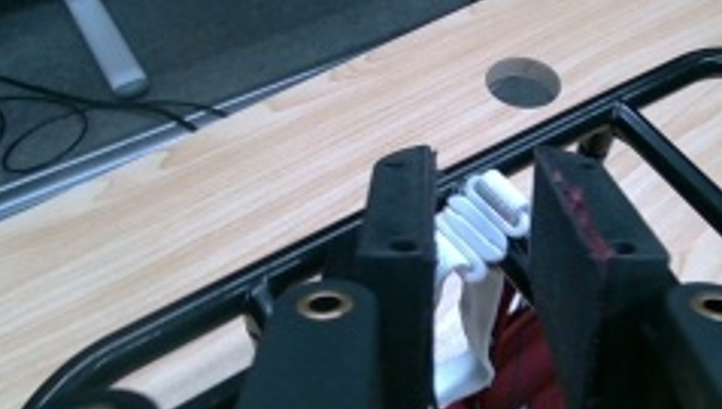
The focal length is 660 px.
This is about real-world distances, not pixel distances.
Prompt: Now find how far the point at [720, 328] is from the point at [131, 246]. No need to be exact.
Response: About 332mm, straight-line.

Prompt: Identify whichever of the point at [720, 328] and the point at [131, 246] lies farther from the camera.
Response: The point at [131, 246] is the more distant one.

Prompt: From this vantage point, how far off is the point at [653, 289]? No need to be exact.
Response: Roughly 72mm.

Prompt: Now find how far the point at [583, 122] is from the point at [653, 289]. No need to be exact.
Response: About 78mm.

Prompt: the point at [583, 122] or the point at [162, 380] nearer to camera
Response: The point at [583, 122] is the nearer one.

